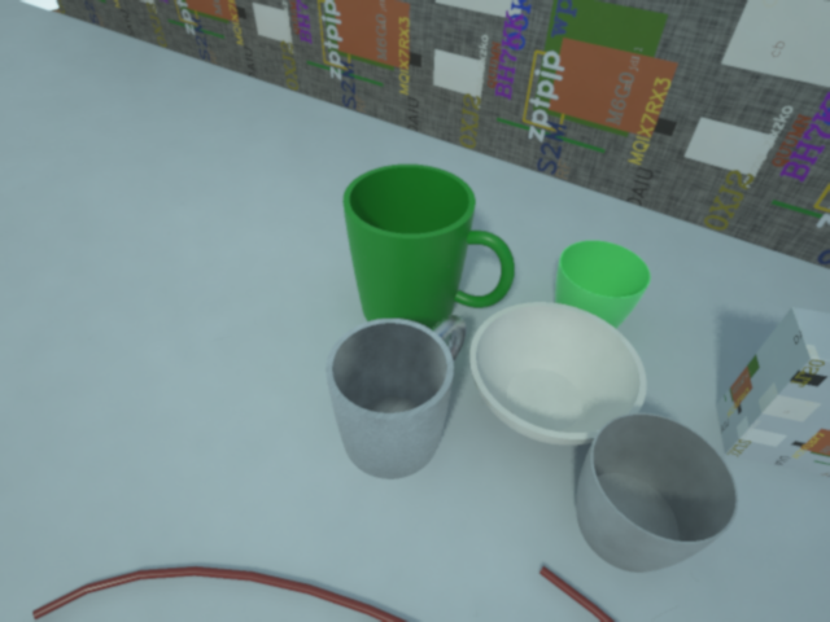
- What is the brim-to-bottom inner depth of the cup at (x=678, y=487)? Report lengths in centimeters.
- approx. 5.5 cm
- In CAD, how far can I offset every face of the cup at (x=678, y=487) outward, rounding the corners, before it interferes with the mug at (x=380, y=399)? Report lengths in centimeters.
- approx. 7.8 cm
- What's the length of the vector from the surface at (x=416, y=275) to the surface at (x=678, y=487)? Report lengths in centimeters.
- approx. 20.0 cm
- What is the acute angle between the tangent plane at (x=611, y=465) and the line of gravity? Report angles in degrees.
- approx. 12 degrees
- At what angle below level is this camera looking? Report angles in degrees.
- approx. 45 degrees
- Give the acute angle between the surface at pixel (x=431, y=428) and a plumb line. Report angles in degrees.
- approx. 3 degrees
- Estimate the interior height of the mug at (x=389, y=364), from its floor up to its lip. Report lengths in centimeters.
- approx. 7.0 cm
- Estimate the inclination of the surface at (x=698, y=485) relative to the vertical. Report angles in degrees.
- approx. 5 degrees
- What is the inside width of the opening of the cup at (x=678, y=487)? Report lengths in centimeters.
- approx. 6.8 cm
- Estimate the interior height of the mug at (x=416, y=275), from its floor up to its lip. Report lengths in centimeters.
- approx. 10.0 cm
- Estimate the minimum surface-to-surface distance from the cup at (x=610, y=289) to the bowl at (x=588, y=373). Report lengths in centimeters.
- approx. 0.7 cm
